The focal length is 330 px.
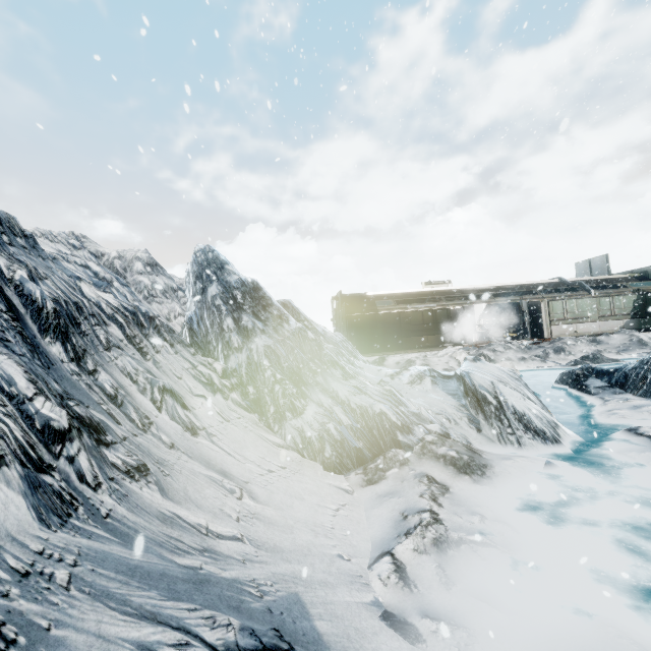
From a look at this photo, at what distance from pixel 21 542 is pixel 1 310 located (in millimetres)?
2351

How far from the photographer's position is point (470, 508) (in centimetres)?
415

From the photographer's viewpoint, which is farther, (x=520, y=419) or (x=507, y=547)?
(x=520, y=419)

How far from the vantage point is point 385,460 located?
5.15 meters

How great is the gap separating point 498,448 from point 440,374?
2.61 metres

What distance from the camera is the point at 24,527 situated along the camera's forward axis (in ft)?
6.09

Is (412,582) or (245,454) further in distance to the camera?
(245,454)

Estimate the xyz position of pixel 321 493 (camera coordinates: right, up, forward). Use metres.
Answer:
(-0.05, -2.32, 4.48)

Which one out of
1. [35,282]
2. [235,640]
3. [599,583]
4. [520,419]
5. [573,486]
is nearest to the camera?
[235,640]

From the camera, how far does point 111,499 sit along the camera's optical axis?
2.57 meters

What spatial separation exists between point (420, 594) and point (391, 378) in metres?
5.88

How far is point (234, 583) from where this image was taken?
2.48m

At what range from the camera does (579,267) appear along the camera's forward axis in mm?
32781

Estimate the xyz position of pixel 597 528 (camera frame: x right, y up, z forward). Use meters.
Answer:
(3.20, -2.39, 3.83)

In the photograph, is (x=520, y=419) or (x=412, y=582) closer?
(x=412, y=582)

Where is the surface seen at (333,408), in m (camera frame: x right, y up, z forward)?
(0.15, -1.58, 6.19)

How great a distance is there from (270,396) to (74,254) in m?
6.58

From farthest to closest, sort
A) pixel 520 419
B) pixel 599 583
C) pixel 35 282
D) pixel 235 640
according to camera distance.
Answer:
pixel 520 419 → pixel 35 282 → pixel 599 583 → pixel 235 640

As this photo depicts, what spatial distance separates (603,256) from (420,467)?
35907 mm

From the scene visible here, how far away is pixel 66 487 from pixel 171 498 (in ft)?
3.36

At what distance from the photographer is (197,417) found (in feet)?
16.3

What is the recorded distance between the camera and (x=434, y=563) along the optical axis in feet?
10.6

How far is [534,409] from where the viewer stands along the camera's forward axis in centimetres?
653
